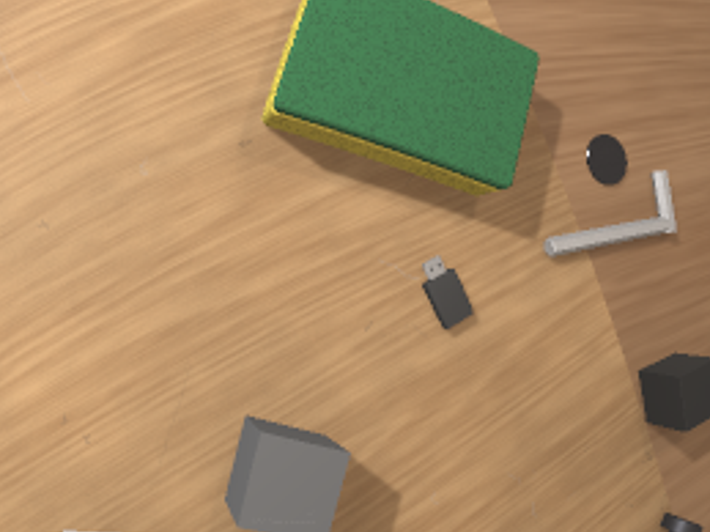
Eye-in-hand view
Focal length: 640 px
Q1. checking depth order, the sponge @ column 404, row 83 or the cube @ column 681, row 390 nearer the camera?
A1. sponge

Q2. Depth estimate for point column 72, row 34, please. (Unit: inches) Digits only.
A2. 8

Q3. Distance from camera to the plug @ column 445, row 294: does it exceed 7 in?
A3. Yes.

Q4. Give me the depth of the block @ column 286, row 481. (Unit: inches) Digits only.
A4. 8

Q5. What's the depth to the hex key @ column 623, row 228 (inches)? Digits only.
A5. 11

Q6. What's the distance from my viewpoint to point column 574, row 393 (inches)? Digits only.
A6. 11

